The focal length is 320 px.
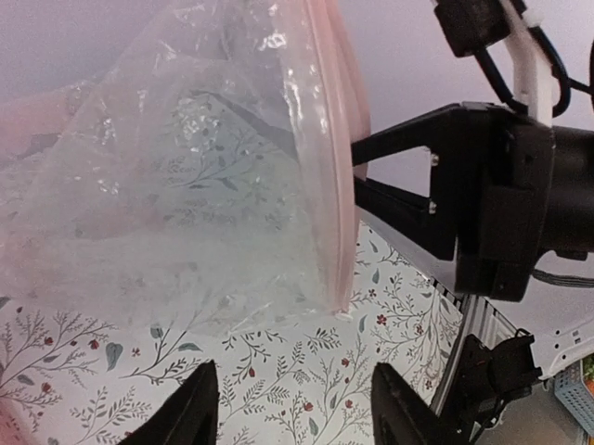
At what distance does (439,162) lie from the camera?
116 mm

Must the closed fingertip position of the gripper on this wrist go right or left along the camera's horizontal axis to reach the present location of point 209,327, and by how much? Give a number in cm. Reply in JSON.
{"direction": "left", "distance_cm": 10.1}

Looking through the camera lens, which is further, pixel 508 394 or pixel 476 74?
pixel 476 74

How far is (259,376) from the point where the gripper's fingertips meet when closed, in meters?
0.278

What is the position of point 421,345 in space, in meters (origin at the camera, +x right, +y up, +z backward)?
(0.202, -0.201, -0.446)

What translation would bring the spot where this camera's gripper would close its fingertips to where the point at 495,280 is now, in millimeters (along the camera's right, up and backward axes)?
(72, 29, -3)

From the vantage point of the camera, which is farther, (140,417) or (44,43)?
(44,43)

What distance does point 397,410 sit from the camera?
2.65 inches

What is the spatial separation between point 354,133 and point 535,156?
8.4 centimetres

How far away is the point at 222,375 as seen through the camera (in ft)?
1.052

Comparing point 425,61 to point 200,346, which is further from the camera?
point 425,61

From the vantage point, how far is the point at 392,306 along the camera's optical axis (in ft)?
1.551

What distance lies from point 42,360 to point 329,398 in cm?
33.9

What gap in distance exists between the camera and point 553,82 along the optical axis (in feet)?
0.273

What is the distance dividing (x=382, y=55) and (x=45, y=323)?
614 mm

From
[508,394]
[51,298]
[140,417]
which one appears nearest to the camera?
[140,417]

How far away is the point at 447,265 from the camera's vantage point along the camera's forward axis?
582mm

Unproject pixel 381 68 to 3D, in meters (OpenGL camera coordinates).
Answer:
(0.148, 0.254, -0.479)

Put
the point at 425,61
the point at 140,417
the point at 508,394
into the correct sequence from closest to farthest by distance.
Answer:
the point at 140,417 → the point at 508,394 → the point at 425,61

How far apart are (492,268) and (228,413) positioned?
31.2 cm

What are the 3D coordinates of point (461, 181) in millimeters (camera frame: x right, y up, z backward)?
(66, 15, -113)

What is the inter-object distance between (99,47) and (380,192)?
1.596 feet

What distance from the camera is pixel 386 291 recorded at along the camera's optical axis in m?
0.487

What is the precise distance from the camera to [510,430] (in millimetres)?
386

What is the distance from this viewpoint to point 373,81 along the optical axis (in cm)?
50.0

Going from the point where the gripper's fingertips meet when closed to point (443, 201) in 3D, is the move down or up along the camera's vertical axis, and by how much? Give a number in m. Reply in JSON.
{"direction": "up", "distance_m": 0.059}

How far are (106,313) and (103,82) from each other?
19.29 inches
